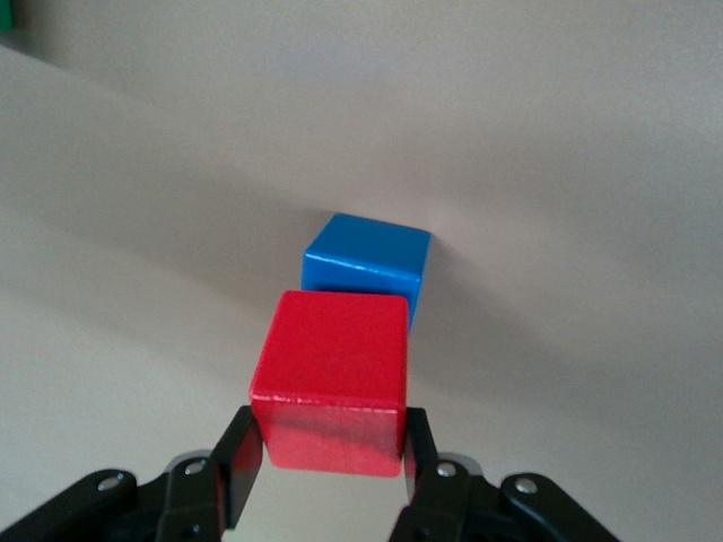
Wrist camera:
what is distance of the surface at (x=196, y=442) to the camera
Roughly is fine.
Roughly 33 centimeters from the viewpoint.

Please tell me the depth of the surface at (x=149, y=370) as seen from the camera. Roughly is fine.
30 centimeters or so.

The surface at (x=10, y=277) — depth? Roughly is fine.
That's 29 centimeters.

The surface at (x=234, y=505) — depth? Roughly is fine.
Depth: 12 centimeters.

